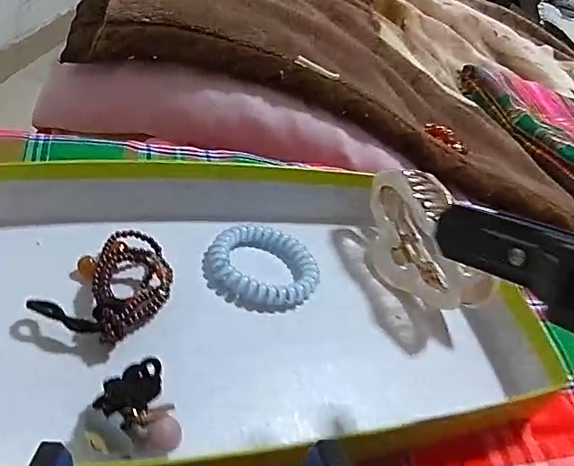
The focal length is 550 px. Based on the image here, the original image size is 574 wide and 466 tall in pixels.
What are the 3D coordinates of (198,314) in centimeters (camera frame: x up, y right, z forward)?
(-3.6, -3.9, 23.9)

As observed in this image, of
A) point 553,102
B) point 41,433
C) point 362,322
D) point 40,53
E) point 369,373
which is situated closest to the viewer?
point 41,433

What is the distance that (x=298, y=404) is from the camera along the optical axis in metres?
0.220

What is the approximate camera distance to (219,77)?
44.4cm

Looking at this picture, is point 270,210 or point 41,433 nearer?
point 41,433

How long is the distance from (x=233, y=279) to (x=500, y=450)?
155 mm

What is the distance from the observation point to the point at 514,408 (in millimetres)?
230

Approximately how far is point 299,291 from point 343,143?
0.741ft

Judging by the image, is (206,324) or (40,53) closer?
(206,324)

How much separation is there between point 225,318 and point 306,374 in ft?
0.143

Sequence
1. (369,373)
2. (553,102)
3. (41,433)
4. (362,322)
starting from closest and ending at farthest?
(41,433) → (369,373) → (362,322) → (553,102)

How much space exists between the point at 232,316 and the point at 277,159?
232mm

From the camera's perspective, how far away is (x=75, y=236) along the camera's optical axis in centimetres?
25.0

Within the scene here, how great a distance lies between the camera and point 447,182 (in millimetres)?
500

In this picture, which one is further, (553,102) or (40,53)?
(40,53)

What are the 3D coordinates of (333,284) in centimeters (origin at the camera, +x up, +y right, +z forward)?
(-2.6, 2.4, 28.3)

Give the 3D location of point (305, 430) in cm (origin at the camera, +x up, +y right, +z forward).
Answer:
(-7.8, 0.9, 21.1)

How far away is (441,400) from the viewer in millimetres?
249

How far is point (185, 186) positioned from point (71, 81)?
0.248m

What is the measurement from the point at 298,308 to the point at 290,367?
0.116 ft

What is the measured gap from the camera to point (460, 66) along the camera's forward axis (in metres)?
0.852

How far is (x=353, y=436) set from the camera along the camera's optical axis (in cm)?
18.1

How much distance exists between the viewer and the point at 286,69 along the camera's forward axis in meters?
0.450
